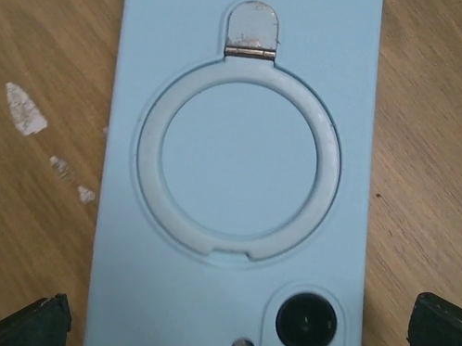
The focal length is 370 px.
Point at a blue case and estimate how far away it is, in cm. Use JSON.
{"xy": [233, 211], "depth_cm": 9.9}
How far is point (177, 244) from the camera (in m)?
0.098
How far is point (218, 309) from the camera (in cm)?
9.7
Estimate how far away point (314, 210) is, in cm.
9.9
